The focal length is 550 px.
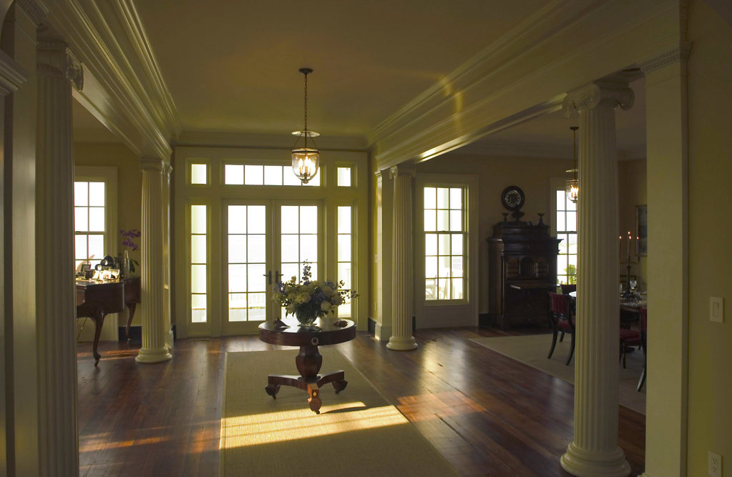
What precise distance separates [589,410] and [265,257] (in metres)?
5.89

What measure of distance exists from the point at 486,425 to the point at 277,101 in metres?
4.15

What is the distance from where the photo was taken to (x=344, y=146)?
29.0 feet

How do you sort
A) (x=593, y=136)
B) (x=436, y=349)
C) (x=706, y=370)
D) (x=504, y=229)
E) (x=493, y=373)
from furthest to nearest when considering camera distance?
(x=504, y=229), (x=436, y=349), (x=493, y=373), (x=593, y=136), (x=706, y=370)

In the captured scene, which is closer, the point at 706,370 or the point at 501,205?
the point at 706,370

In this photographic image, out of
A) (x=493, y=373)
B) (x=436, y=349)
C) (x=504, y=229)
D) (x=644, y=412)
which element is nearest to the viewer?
(x=644, y=412)

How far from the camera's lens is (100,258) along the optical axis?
27.1 feet

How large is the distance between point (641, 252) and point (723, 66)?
776cm

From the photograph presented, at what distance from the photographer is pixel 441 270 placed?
9.28 m

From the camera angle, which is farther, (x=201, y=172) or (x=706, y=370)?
(x=201, y=172)

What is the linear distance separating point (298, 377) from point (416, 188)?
4.57 metres

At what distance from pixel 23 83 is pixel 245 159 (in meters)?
6.52

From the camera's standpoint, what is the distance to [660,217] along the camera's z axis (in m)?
3.06

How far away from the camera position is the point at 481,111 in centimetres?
501

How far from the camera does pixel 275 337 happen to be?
505 centimetres

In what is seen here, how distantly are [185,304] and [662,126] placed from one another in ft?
23.2

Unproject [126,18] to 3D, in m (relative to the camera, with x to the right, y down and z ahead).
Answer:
(-1.62, -1.49, 3.76)

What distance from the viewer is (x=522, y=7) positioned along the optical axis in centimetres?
372

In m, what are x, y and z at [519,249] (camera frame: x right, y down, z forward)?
(2.52, 0.19, 9.10)

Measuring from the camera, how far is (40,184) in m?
2.68

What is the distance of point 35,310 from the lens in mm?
2436

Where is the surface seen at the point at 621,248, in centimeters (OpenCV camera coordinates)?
(459, 18, 997)

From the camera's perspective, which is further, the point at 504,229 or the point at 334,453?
the point at 504,229
